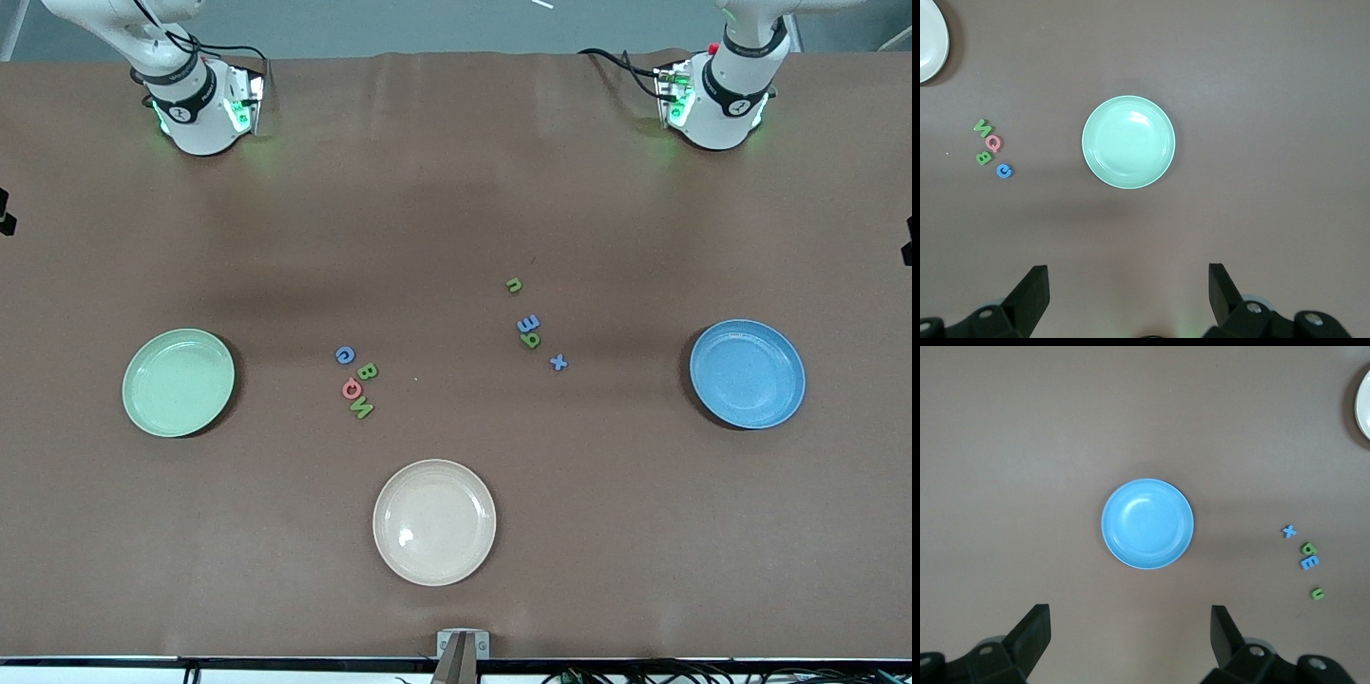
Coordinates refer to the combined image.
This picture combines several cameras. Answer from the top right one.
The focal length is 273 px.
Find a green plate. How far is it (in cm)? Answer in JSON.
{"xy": [1128, 142], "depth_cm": 60.0}
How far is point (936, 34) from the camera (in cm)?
55.6
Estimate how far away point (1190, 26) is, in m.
0.562
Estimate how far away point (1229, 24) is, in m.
0.560
